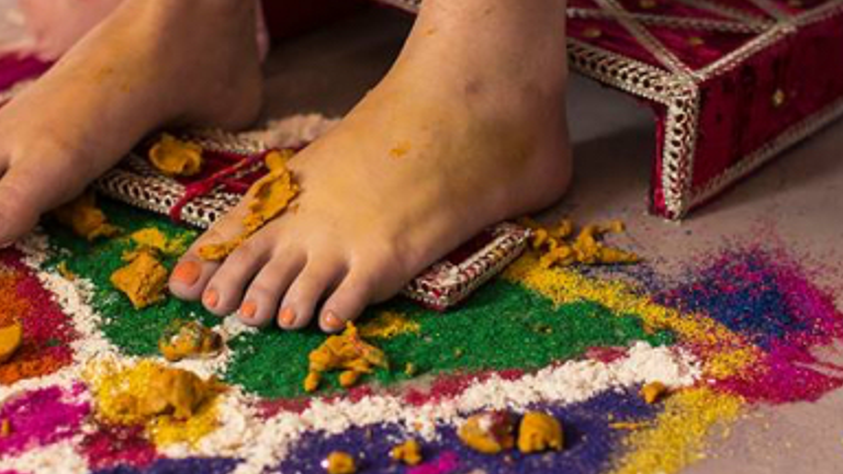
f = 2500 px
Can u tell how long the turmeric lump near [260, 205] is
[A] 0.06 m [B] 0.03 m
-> A
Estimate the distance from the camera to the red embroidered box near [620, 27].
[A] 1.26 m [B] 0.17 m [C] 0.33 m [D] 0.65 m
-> A
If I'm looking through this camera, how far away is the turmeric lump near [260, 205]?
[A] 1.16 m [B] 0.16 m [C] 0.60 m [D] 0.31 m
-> A
